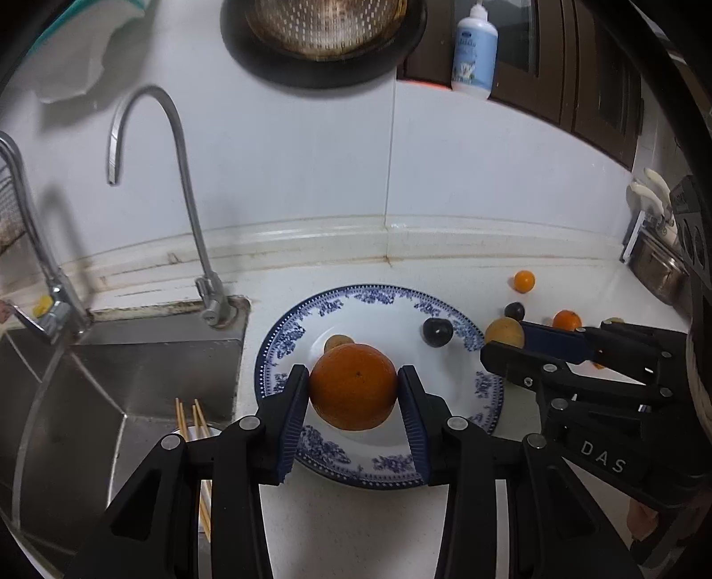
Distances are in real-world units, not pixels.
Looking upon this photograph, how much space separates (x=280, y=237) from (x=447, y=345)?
0.243m

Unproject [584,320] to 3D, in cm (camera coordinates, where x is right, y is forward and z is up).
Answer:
(34.2, 29.5, -2.6)

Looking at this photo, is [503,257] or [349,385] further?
[503,257]

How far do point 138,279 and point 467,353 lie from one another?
1.503 ft

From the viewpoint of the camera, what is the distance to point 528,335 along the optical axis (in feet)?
0.477

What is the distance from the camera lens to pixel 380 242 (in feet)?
1.209

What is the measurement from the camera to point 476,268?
380mm

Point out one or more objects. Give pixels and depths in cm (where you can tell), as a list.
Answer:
- large orange (353, 386): 9.9 cm
- chopsticks (195, 419): 20.1 cm
- colander (324, 26)
- blue-patterned plate (445, 307): 28.9 cm
- small tan fruit (337, 343)

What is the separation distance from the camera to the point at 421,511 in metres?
0.141

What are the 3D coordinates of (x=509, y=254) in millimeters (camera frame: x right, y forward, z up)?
(270, 411, 83)

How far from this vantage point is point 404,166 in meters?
0.315

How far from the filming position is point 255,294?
1.050ft

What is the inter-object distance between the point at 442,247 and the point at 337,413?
0.343 m

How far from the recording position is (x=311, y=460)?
160 millimetres

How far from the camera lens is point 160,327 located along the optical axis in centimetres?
28.8

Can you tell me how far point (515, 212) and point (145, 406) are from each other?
0.573 meters

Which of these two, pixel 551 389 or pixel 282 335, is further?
pixel 282 335

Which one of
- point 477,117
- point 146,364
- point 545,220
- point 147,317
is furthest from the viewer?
point 545,220
